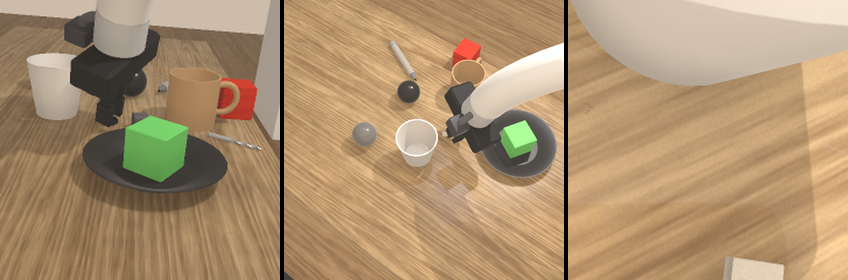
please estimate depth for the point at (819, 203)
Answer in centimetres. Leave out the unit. 14.9
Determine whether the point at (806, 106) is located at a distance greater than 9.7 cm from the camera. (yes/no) Yes
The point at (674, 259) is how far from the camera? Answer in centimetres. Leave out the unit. 13.4
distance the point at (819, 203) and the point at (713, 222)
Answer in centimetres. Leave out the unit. 3.0
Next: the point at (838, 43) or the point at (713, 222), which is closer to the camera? point at (838, 43)
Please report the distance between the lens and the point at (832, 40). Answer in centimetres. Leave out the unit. 7.7
